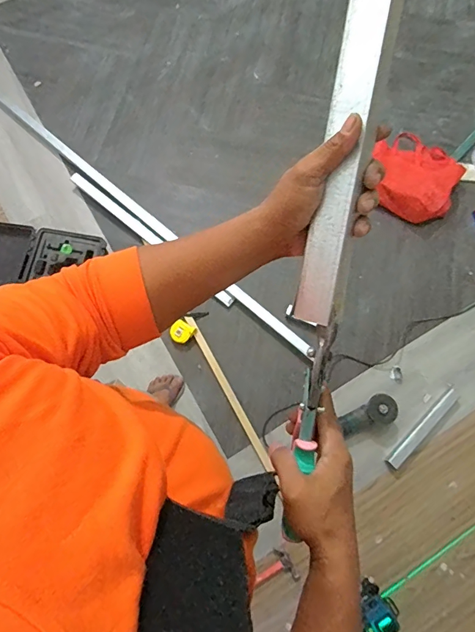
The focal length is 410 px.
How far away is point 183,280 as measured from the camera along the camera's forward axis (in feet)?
1.36

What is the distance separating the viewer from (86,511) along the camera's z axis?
22.0 centimetres

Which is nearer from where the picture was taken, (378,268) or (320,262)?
(320,262)

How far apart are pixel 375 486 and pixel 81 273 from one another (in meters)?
1.30

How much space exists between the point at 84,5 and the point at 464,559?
2.64 meters

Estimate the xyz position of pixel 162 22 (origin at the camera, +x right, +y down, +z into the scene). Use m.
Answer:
(-0.339, -1.327, 1.764)

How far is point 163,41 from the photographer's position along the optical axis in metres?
1.74

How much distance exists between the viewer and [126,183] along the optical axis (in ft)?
5.25

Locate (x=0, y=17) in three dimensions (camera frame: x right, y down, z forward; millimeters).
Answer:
(-1091, -1376, 1761)

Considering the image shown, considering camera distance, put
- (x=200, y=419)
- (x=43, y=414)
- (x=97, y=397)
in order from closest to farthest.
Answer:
(x=43, y=414) < (x=97, y=397) < (x=200, y=419)

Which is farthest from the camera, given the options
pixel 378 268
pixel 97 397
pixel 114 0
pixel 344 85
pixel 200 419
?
pixel 114 0

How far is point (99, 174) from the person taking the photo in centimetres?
161.0

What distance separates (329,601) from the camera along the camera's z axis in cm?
37.5

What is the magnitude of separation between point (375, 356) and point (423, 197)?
23.48 inches

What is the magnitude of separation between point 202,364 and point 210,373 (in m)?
0.04

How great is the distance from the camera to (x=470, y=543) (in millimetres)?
1350

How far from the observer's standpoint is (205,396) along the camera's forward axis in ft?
4.69

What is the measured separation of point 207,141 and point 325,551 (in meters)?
1.59

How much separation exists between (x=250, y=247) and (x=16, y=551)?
30.5 centimetres

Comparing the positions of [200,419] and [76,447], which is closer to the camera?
[76,447]

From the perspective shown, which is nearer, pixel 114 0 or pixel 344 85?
pixel 344 85

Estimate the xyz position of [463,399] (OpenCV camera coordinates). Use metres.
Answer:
(0.766, 0.283, 1.445)

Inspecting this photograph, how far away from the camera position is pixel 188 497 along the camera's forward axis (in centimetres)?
36.1
